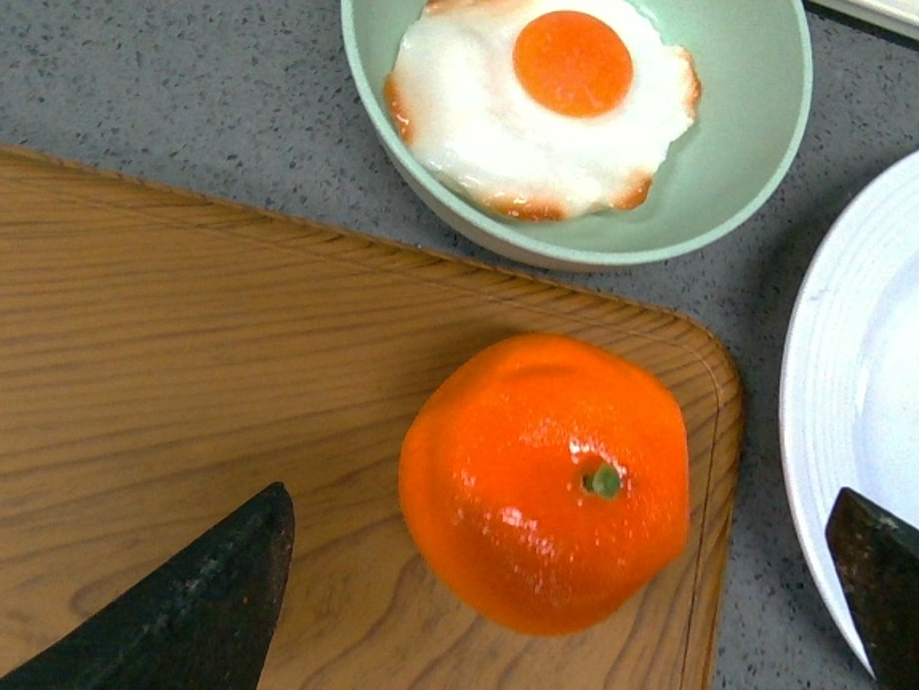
L/R of the plate located at (897, 345) w.r.t. gripper: right
forward gap from the jaw tips along the approach axis to the plate located at (897, 345): 13.5 centimetres
